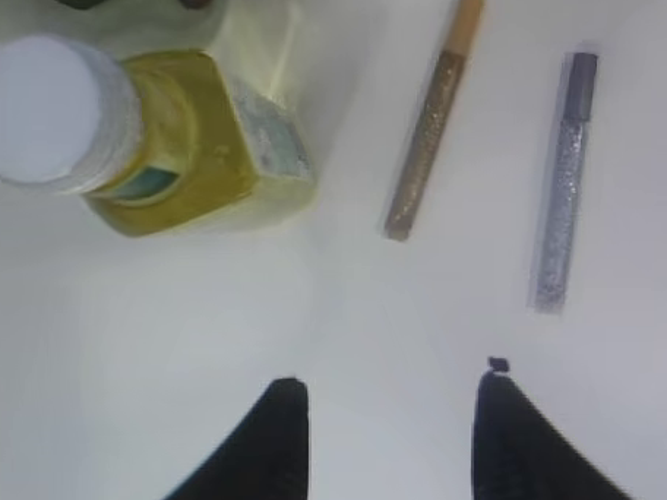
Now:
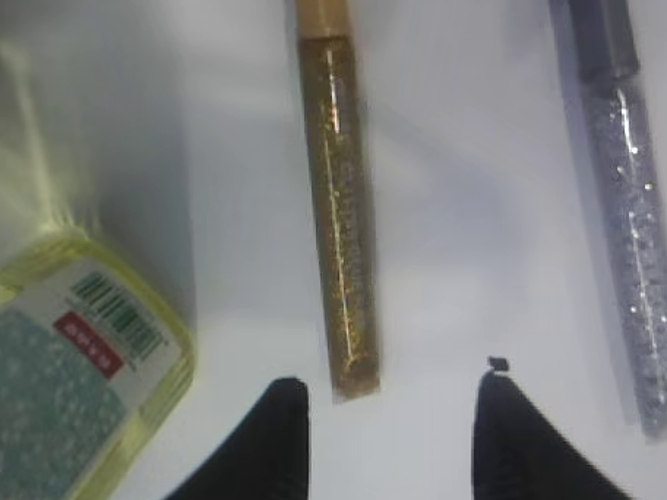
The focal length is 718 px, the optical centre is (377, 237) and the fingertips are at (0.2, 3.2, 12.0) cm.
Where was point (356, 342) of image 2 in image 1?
[408, 206]
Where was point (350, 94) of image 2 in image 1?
[456, 83]
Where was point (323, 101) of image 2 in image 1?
[443, 81]
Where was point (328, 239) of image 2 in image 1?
[417, 144]
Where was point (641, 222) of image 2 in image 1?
[567, 190]
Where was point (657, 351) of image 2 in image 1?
[556, 258]
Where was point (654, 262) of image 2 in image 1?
[568, 212]
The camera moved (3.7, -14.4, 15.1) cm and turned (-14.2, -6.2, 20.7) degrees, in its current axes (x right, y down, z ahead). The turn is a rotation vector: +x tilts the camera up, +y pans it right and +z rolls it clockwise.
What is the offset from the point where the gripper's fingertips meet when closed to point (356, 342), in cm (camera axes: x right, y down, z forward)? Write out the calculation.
Same point in image 1: (408, 206)
Lens distortion: small
Corrected for the turn = (408, 206) rotated by (14.2, 6.2, -20.7) degrees = (441, 0)
Parallax in y = 0 - 342 = -342 px
Pixels from centre = 0 - 237 = -237 px
Depth = (focal length × move down - pixels from centre × move ahead) / parallax = (718 × (-14.4) - (-237) × 15.1) / (-342) = (-10339.2 - (-3578.7)) / (-342) = -6760.5 / (-342) = 19.8 cm
Right of the camera = (x - centre x) × depth / focal length = (356 - 377) × 19.8 / 718 = -0.6 cm
Down from the camera = (y - centre y) × depth / focal length = (342 - 237) × 19.8 / 718 = 2.9 cm
Offset = (right, down, depth) - fingertips = (-0.6, 2.9, 19.8) - (0.2, 3.2, 12.0) = (-0.8, -0.3, 7.8) cm
If I closed now, would that point be between the fingertips? no
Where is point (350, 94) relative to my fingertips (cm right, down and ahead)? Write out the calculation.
Same point in image 1: (456, 83)
Lens distortion: small
Corrected for the turn = (456, 83) rotated by (14.2, 6.2, -20.7) degrees = (445, -154)
Parallax in y = -154 - 94 = -248 px
Pixels from centre = -154 - 237 = -391 px
Depth = (focal length × move down - pixels from centre × move ahead) / parallax = (718 × (-14.4) - (-391) × 15.1) / (-248) = (-10339.2 - (-5904.1)) / (-248) = -4435.1 / (-248) = 17.9 cm
Right of the camera = (x - centre x) × depth / focal length = (350 - 377) × 17.9 / 718 = -0.7 cm
Down from the camera = (y - centre y) × depth / focal length = (94 - 237) × 17.9 / 718 = -3.6 cm
Offset = (right, down, depth) - fingertips = (-0.7, -3.6, 17.9) - (0.2, 3.2, 12.0) = (-0.9, -6.8, 5.9) cm
If I closed now, would that point be between the fingertips? no
